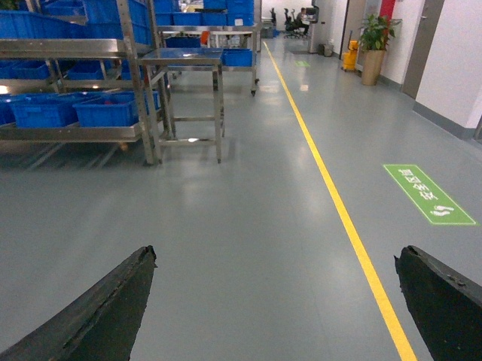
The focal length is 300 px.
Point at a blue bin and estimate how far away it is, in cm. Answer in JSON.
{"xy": [114, 109], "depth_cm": 205.0}
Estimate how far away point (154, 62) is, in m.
2.005
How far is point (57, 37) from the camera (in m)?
2.057
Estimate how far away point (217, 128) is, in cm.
227.0
